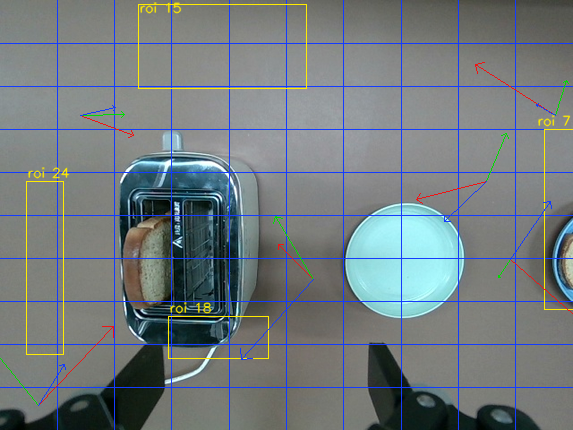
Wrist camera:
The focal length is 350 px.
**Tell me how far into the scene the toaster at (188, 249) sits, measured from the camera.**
Approx. 44.0cm

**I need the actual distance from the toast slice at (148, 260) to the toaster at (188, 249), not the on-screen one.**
Approx. 5.4cm

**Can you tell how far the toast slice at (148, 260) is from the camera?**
Approx. 40.1cm

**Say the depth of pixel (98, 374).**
Approx. 65.6cm

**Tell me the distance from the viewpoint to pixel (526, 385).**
Approx. 62.6cm

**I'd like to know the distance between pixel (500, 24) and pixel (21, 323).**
Approx. 98.5cm

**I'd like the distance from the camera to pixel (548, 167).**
Approx. 57.2cm

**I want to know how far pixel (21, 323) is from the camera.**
Approx. 64.7cm

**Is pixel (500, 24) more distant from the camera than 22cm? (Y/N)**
Y

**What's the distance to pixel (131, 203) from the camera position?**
Approx. 42.2cm

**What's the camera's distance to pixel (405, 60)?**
Approx. 55.8cm

